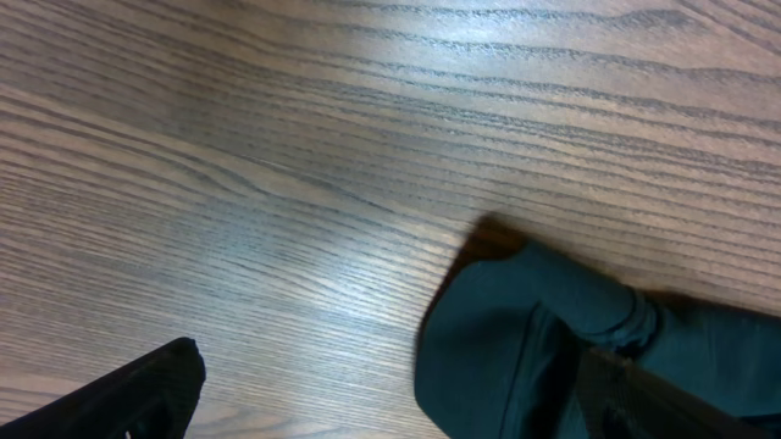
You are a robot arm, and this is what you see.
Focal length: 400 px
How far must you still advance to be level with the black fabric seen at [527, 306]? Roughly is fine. approximately 0.11m
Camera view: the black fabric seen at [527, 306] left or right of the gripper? right
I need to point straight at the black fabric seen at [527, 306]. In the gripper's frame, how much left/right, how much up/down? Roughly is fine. 0.08m to the right and 0.07m down
